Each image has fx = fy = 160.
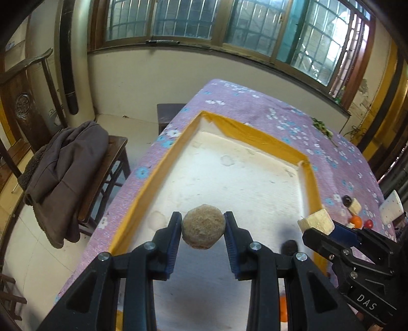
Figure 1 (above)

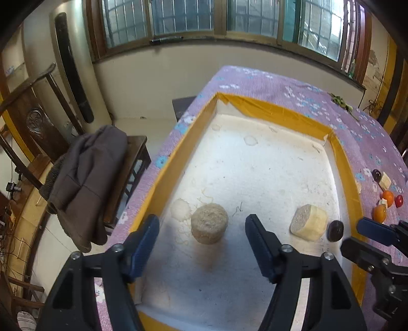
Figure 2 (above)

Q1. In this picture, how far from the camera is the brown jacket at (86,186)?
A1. approximately 42.3 centimetres

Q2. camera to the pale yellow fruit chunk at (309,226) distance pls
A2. approximately 11.6 centimetres

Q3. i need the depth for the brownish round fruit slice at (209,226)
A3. approximately 11.7 centimetres

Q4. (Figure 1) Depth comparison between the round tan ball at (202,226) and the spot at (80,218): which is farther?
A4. the spot at (80,218)

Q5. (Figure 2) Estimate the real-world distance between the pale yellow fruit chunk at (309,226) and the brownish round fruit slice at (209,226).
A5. approximately 9.5 centimetres

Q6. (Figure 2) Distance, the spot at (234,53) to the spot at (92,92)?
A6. approximately 138.0 centimetres

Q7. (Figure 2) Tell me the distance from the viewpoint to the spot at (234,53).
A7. approximately 90.5 centimetres

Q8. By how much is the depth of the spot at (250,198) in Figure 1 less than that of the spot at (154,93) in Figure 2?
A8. 113.3 centimetres

